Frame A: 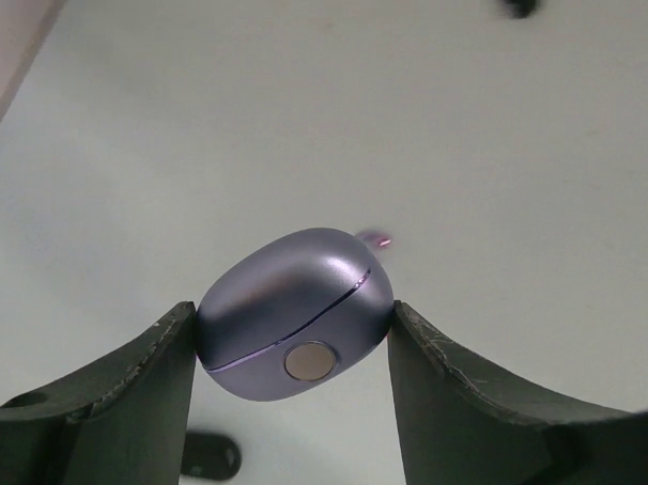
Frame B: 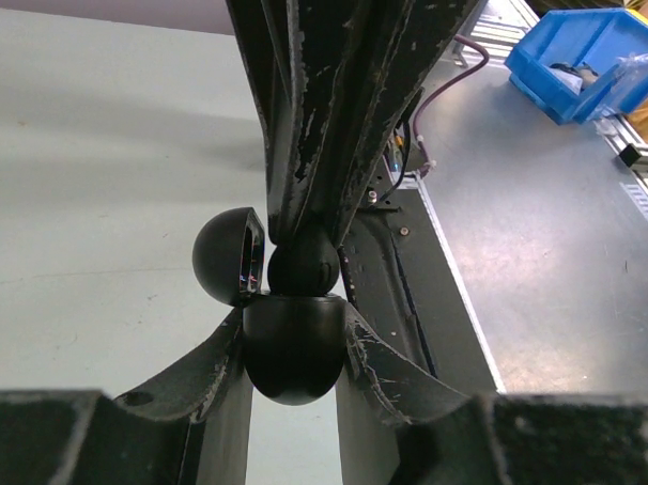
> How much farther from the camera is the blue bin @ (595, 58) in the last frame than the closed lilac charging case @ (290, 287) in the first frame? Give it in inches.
27.5
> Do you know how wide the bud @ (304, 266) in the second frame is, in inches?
0.7
